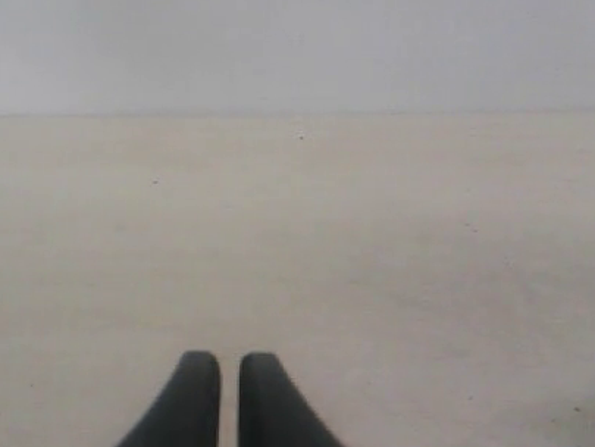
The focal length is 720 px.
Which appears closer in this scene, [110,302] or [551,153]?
[110,302]

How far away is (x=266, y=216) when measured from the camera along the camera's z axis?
515mm

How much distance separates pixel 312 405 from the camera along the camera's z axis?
366mm

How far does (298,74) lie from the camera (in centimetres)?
63.4

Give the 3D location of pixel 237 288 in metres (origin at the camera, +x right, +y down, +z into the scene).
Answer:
(-0.037, 0.040, 0.444)

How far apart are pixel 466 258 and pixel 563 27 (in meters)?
0.268

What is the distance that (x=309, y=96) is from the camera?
647mm

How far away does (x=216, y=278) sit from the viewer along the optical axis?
1.482 feet

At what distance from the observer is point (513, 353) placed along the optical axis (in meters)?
0.407

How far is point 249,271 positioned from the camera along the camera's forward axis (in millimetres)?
460

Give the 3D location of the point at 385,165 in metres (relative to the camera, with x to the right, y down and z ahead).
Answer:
(0.070, -0.046, 0.587)

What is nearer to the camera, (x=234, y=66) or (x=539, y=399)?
(x=539, y=399)

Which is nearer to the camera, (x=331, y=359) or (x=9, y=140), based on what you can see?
(x=331, y=359)

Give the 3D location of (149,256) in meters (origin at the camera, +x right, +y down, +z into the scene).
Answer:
(-0.097, 0.022, 0.468)

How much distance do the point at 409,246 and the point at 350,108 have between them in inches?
8.16

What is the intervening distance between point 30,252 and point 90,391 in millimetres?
141

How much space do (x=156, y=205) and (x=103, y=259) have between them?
73 mm

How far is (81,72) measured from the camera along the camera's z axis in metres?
0.612

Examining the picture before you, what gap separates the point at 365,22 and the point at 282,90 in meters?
0.089

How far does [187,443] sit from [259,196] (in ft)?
1.511

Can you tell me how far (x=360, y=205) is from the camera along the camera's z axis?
21.00 inches
